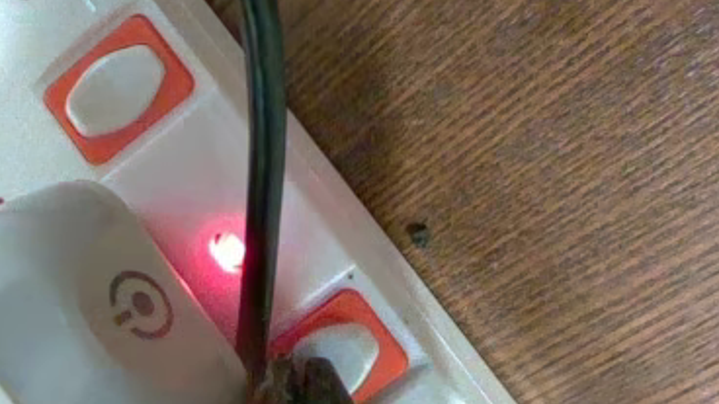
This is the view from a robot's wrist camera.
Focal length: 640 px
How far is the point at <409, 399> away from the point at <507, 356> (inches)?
Approximately 1.1 in.
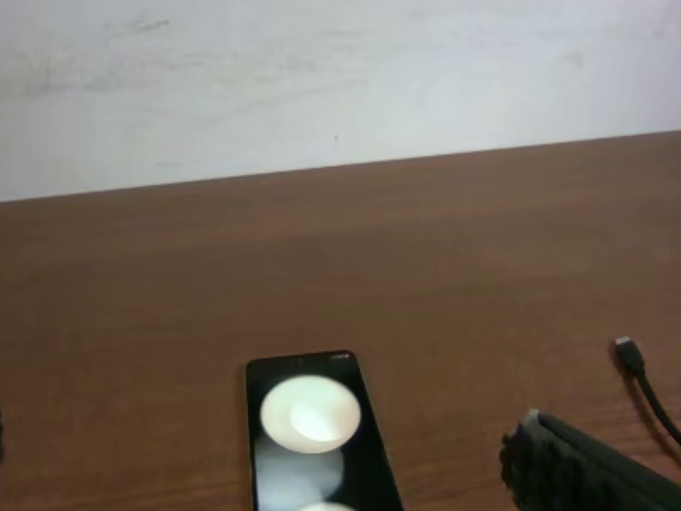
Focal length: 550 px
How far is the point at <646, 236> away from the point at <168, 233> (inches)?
Approximately 16.5 in.
